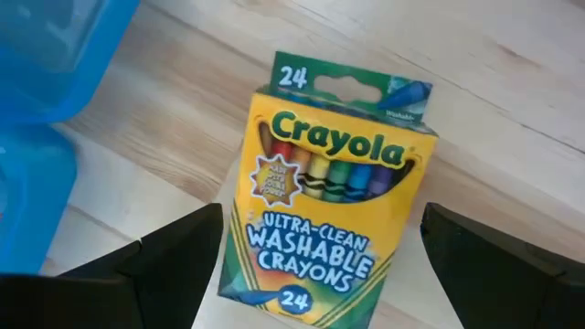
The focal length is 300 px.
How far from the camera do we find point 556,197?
13.0 centimetres

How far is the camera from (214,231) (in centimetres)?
9.5

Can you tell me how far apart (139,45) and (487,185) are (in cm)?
18.8

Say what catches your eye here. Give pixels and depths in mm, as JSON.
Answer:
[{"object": "crayon box", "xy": [324, 210], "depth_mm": 119}]

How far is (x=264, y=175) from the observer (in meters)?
0.121

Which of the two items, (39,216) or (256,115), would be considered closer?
(256,115)

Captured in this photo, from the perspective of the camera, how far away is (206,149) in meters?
0.159

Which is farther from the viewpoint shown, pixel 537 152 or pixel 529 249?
pixel 537 152

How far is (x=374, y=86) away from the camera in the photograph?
5.35 inches

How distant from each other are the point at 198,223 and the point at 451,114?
116 mm

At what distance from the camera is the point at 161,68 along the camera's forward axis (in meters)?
0.156

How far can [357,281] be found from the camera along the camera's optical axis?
0.406 ft

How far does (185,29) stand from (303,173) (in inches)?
3.91

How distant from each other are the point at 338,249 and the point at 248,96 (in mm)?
86

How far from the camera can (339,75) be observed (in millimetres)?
138

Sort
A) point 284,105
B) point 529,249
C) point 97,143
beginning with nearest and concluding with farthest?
point 529,249 → point 284,105 → point 97,143

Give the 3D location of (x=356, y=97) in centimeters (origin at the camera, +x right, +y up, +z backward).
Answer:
(2.9, 3.2, -13.8)

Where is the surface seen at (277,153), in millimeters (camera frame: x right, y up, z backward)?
(-7, 5, -118)
